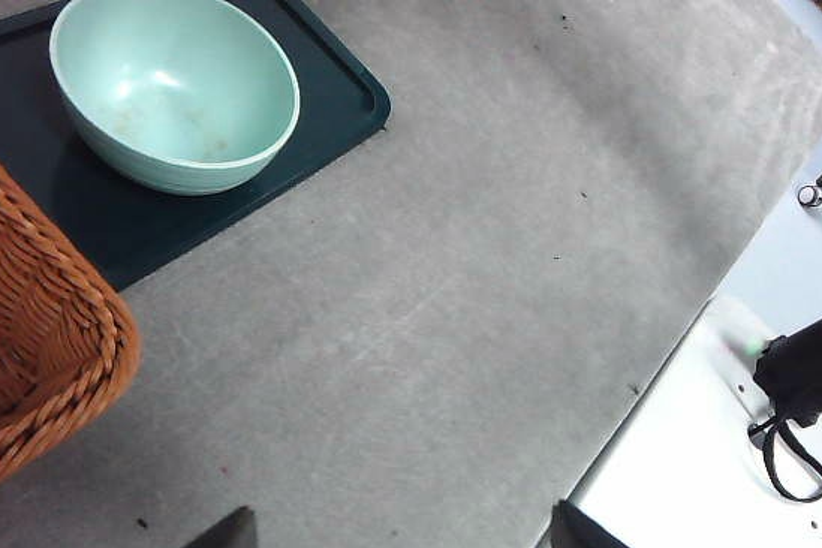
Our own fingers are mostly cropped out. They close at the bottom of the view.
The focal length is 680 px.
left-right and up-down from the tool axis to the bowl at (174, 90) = 0.137 m left and 0.079 m up
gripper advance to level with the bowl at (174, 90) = 0.325 m
